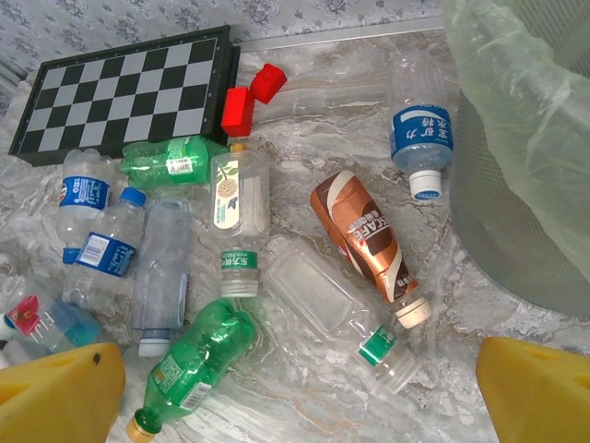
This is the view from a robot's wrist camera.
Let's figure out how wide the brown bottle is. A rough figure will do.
It measures about 2 inches.

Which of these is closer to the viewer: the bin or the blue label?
The bin is nearer.

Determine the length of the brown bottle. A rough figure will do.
6 inches end to end.

